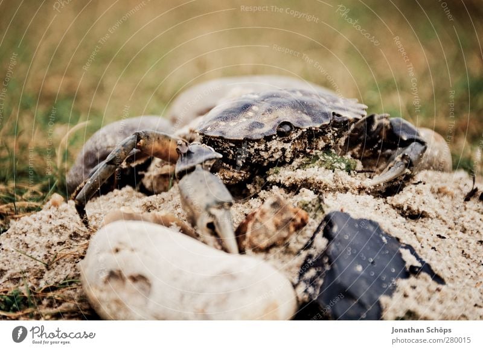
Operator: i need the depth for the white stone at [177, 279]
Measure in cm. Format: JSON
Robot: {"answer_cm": 20.9}
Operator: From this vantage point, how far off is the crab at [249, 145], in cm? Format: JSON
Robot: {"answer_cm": 23.7}
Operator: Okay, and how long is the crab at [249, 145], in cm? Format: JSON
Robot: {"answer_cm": 12.3}
